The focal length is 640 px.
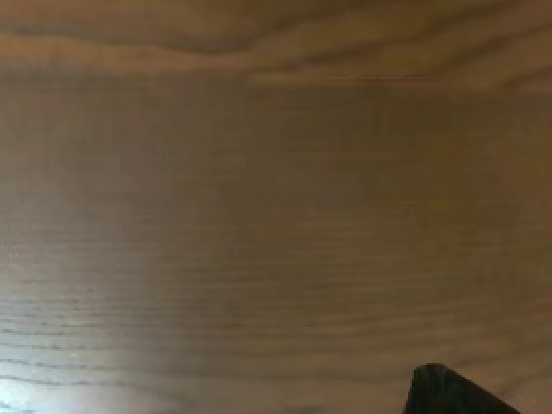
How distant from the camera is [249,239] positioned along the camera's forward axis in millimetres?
357

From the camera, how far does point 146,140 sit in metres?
0.336

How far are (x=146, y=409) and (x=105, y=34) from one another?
0.674 ft

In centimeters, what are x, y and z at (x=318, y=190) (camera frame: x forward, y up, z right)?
(36.4, 1.0, 2.1)

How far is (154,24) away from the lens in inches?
13.01

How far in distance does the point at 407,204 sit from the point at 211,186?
111 mm

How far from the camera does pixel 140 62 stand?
0.331 m

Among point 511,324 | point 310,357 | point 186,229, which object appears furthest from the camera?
point 511,324

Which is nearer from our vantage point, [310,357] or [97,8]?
[97,8]

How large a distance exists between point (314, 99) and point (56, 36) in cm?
14.3

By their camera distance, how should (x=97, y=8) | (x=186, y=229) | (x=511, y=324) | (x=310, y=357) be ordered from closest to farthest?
(x=97, y=8) < (x=186, y=229) < (x=310, y=357) < (x=511, y=324)

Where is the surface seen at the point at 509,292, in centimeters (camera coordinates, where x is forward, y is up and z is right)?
(40.1, -4.8, 13.0)

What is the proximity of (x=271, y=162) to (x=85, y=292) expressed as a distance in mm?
123

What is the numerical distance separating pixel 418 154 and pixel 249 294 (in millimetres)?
123

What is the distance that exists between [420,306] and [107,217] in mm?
184

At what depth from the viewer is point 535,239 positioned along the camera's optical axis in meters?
0.401

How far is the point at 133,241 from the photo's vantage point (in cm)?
34.0

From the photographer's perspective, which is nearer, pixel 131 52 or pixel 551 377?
pixel 131 52

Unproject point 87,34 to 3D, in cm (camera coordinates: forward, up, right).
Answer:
(32.2, 9.1, -9.9)

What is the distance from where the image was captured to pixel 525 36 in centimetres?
38.7

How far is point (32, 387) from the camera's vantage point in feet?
1.096

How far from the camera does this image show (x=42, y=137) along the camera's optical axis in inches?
12.64

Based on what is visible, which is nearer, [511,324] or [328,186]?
[328,186]
